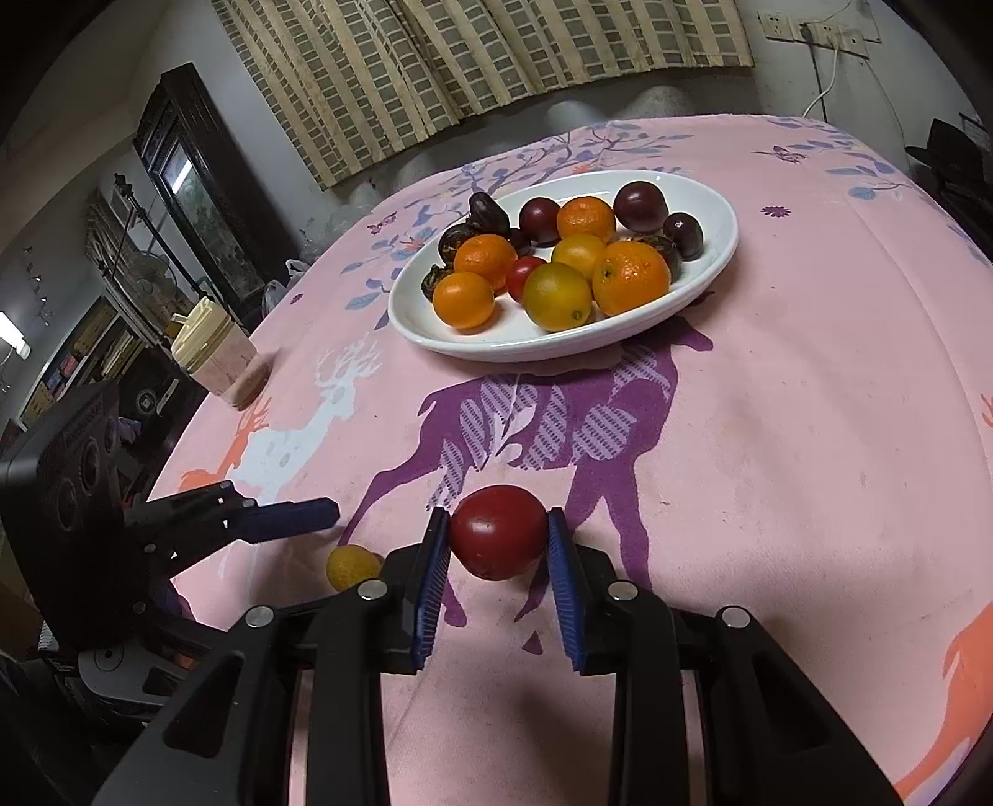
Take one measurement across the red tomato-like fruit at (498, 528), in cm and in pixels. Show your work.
Actual span ≈ 3.1 cm
Edges: (498, 484), (498, 581)
Apparent span = 581 - 484 = 97 px
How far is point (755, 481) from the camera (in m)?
0.121
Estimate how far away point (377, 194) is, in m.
1.176
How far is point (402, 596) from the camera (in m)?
0.079
